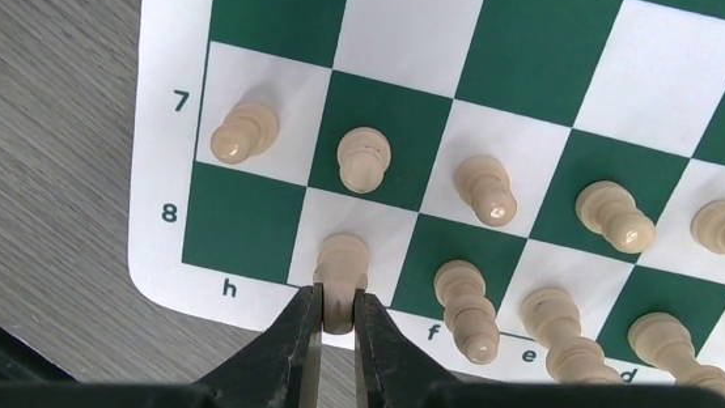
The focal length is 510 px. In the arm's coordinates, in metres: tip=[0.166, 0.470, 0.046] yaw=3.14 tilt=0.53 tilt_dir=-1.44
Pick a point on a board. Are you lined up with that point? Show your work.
Board: pixel (542, 46)
Where the gripper would land: (336, 303)
Error right in the image ≈ 0.056 m
Error up in the image ≈ 0.071 m
Image right, in the arm's axes = (cos(yaw), sin(yaw)) = (cos(3.14), sin(3.14)) = (-1.000, 0.002)
Image up, in the arm's axes = (-sin(yaw), cos(yaw)) = (-0.002, -1.000)
Move = error right * image right + error up * image up = 0.056 * (-1.000, 0.002) + 0.071 * (-0.002, -1.000) = (-0.056, -0.071) m
Goal = tip + move = (0.166, 0.470) + (-0.056, -0.071) = (0.110, 0.399) m
Distance to move = sqrt((-0.056)^2 + (-0.071)^2) = 0.090 m
Lined up (within 0.02 m)? 0.090 >= 0.02, so no
